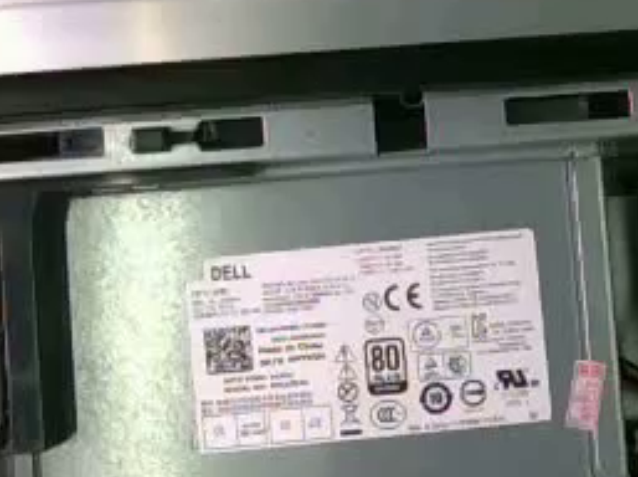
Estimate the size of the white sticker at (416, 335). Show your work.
Physical span ≈ 7.7 cm
Edge pixels: (192, 357), (541, 323)
Span in the image = √((541 − 192)² + (357 − 323)²) = 351 px
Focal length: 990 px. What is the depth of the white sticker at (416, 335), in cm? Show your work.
Depth = focal length × physical span / span in the image = 990 × 7.7 / 351 = 21.7 cm
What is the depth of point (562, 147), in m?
0.216
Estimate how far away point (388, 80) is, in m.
0.207
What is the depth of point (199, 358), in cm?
21.4
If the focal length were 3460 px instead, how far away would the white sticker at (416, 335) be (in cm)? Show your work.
Depth = focal length × physical span / span in the image = 3460 × 7.7 / 351 = 75.9 cm
